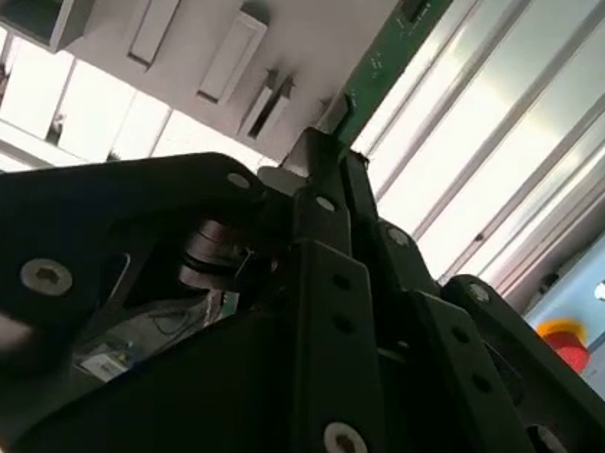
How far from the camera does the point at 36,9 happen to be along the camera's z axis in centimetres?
29.2

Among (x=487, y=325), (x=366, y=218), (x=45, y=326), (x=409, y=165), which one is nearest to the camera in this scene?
(x=45, y=326)

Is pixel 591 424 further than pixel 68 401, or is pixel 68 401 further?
pixel 591 424

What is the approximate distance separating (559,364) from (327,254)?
0.164 feet

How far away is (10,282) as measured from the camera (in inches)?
2.78

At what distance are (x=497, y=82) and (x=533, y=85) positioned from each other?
0.02 meters

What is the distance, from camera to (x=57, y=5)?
0.30 m

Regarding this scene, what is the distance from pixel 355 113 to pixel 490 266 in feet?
0.88

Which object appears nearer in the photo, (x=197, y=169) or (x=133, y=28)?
(x=197, y=169)

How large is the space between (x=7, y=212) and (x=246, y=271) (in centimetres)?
5.0

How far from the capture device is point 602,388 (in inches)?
16.39

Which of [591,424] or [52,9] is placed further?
[52,9]

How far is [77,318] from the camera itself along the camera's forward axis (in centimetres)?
7.2

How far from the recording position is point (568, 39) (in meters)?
0.31

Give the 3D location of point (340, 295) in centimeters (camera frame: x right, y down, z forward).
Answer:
(0.6, 1.1, 9.2)

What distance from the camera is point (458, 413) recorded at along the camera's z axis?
80 mm

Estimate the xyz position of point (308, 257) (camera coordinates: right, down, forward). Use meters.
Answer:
(0.001, 0.005, 0.098)

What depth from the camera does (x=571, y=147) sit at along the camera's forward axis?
350 mm

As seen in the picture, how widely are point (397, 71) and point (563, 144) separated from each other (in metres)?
0.22

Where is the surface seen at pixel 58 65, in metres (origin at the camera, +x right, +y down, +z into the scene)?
(-0.145, -0.096, 0.332)

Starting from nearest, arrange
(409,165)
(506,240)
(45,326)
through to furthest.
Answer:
(45,326) < (409,165) < (506,240)

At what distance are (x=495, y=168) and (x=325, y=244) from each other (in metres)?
0.28

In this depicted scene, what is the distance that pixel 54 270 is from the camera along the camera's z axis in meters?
0.08
